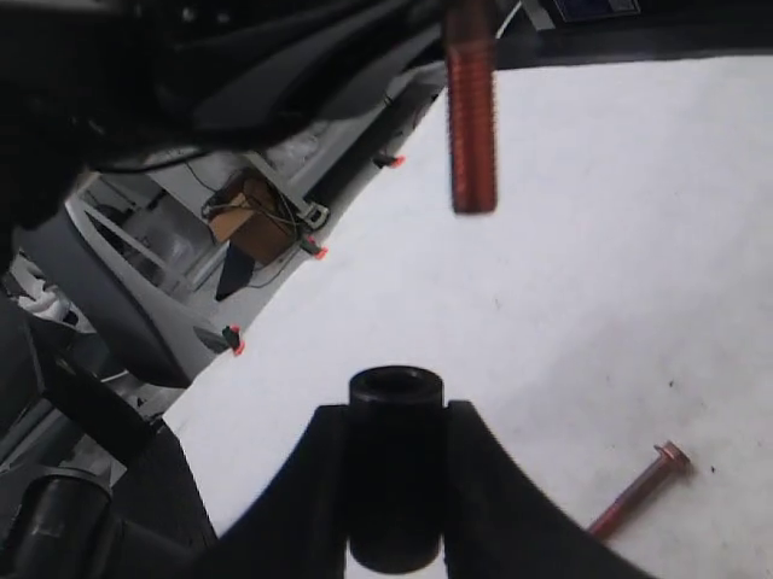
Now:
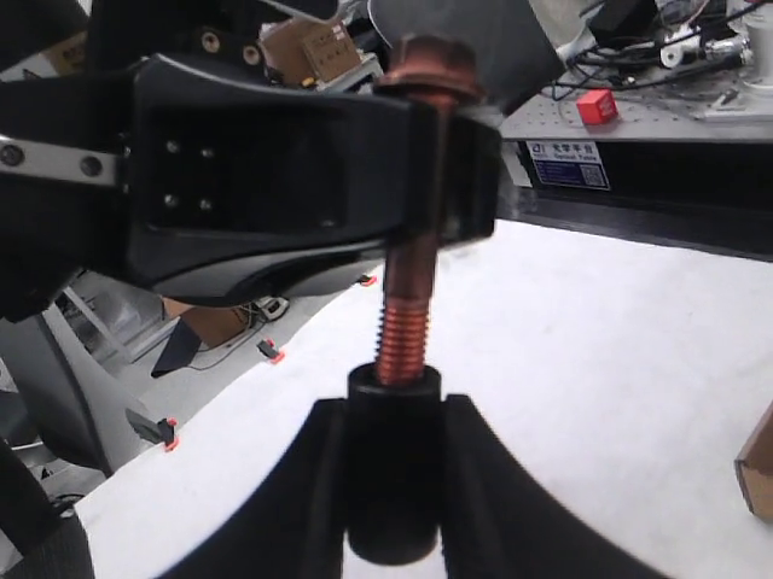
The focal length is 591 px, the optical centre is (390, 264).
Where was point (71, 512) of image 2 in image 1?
[163, 422]
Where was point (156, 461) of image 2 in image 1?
[228, 366]
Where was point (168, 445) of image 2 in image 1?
[236, 350]
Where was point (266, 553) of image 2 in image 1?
on the gripper
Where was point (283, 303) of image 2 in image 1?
[323, 211]
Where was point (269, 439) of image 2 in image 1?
[327, 328]
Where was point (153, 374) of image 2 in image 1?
[217, 298]
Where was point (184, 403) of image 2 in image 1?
[251, 319]
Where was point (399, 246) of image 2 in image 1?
moved
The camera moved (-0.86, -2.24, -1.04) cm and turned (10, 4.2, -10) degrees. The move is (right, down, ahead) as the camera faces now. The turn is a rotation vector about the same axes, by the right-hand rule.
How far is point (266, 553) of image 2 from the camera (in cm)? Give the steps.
Same point in image 1: it moves with the camera, so can't triangulate
Depth by eye ≈ 7.0 cm
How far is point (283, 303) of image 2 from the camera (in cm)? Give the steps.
Same point in image 1: (323, 211)
Lens distortion: small
With the camera's turn undone = (323, 211) rotated by (-10, -4.2, 10) degrees = (280, 299)
Disparity in y = 299 − 303 = -4 px, too small to triangulate
Depth by eye ≈ 261.0 cm
